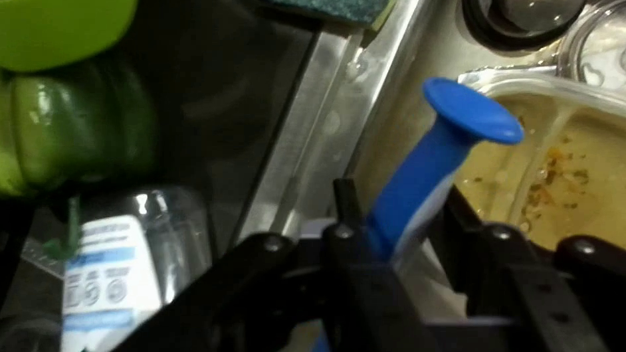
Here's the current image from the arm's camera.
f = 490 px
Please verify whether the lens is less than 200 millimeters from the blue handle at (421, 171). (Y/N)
Y
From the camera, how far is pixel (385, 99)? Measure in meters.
About 0.257 meters
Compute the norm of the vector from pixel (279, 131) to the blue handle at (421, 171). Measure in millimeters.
About 127 millimeters
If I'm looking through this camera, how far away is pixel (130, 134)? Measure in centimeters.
About 24.2 centimeters
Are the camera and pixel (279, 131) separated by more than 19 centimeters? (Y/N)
Y
